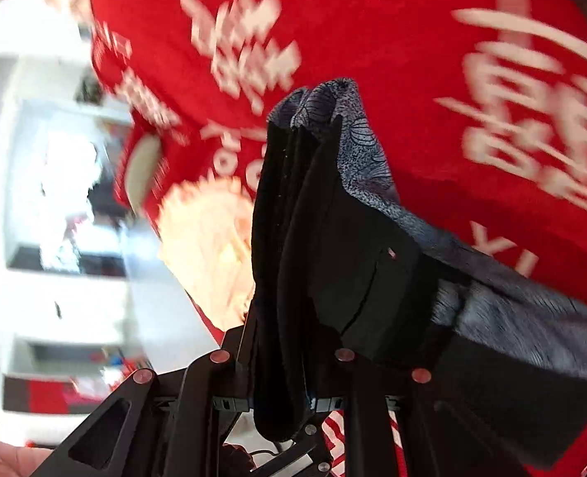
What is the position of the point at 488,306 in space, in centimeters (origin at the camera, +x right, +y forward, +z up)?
(19.8, 19.4, -6.7)

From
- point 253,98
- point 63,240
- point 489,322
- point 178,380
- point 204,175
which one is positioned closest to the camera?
point 178,380

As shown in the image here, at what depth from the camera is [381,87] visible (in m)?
0.210

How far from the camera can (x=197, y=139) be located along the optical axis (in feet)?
2.511

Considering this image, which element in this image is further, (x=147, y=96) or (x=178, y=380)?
(x=147, y=96)

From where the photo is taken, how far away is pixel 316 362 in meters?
0.075

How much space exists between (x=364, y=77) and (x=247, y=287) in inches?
15.84

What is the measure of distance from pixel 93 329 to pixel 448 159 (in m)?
4.363

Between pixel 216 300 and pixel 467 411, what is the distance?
0.558m

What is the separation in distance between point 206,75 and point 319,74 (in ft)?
0.887

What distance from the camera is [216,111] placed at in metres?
0.525

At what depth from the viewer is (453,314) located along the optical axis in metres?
0.221

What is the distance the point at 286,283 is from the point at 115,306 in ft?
13.697

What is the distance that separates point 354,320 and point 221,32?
1.413 ft

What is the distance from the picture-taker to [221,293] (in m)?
0.536

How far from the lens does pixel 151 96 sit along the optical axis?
71.5cm

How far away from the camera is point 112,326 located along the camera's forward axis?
3018 millimetres

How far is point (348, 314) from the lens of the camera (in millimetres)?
325

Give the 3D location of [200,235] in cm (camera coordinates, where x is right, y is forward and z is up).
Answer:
(-24.1, 62.5, 0.7)

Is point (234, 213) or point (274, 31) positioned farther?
point (234, 213)

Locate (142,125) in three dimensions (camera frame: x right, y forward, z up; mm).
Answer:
(-839, 1142, 644)

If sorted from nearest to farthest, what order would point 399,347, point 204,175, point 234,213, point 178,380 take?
1. point 178,380
2. point 399,347
3. point 234,213
4. point 204,175
